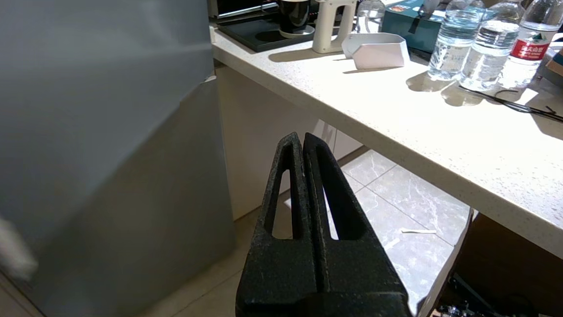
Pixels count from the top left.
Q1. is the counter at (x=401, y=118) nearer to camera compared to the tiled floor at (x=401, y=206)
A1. Yes.

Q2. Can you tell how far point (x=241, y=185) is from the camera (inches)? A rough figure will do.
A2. About 50 inches.

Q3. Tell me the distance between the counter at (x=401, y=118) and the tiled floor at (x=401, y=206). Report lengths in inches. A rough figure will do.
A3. About 41 inches.

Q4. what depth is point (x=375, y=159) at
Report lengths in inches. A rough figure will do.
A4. About 69 inches.

